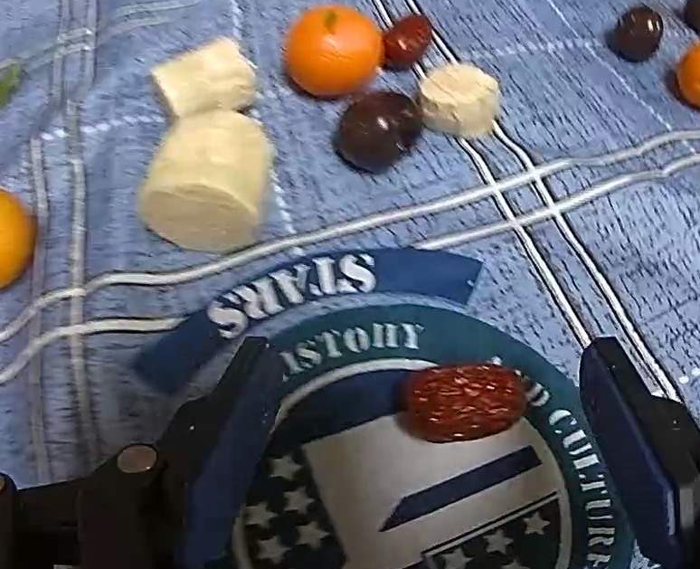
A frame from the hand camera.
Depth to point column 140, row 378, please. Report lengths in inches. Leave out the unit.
5.6
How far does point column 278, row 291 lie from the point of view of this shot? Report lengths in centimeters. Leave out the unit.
16.1
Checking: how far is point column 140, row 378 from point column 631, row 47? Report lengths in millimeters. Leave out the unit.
238
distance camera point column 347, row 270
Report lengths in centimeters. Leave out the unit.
16.5
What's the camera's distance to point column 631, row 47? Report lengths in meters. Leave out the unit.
0.213
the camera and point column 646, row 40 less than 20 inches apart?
yes
